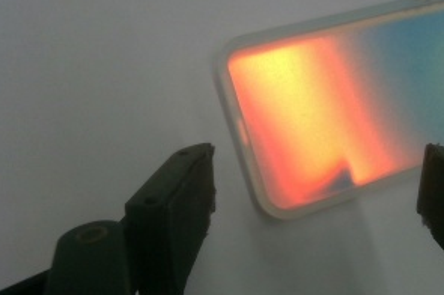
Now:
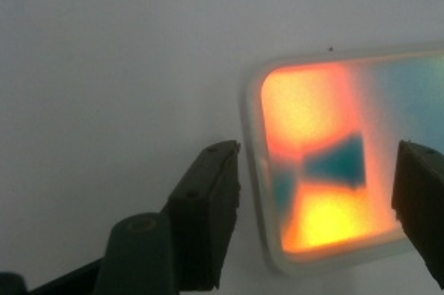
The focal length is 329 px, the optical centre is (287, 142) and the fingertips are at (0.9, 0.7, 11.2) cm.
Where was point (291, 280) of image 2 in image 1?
[285, 223]
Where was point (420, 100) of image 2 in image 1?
[373, 59]
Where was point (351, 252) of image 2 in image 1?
[348, 190]
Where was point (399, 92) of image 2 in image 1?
[353, 55]
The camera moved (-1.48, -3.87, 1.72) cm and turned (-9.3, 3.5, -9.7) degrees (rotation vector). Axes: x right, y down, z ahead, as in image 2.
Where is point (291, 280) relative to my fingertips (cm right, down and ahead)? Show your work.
Match in image 1: (285, 223)
Lens distortion: small
Without the rotation = (285, 223) rotated by (9.3, -3.5, 9.7) degrees = (256, 165)
Shift in y = 165 − 280 = -115 px
Pixels from centre = 165 − 142 = 23 px
Depth = (focal length × move down − pixels from centre × move ahead) / shift = (329 × (-3.87) − 23 × 1.72) / (-115) = (-1273.23 − 39.56) / (-115) = -1312.79 / (-115) = 11.4 cm
Right of the camera = (x − centre x) × depth / focal length = (291 − 287) × 11.4 / 329 = 0.1 cm
Down from the camera = (y − centre y) × depth / focal length = (280 − 142) × 11.4 / 329 = 4.8 cm
From the fingertips = (right, down, depth) − fingertips = (0.1, 4.8, 11.4) − (0.9, 0.7, 11.2) = (-0.8, 4.1, 0.2) cm
Between the fingers? no
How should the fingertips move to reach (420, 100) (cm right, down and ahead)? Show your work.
Match in image 1: (373, 59)
Lens distortion: small
Without the rotation = (373, 59) rotated by (9.3, -3.5, 9.7) degrees = (374, 16)
Shift in y = 16 − 100 = -84 px
Pixels from centre = 16 − 142 = -126 px
Depth = (focal length × move down − pixels from centre × move ahead) / shift = (329 × (-3.87) − (-126) × 1.72) / (-84) = (-1273.23 − (-216.72)) / (-84) = -1056.51 / (-84) = 12.6 cm
Right of the camera = (x − centre x) × depth / focal length = (420 − 287) × 12.6 / 329 = 5.1 cm
Down from the camera = (y − centre y) × depth / focal length = (100 − 142) × 12.6 / 329 = -1.6 cm
From the fingertips = (right, down, depth) − fingertips = (5.1, -1.6, 12.6) − (0.9, 0.7, 11.2) = (4.2, -2.3, 1.4) cm
Between the fingers? no
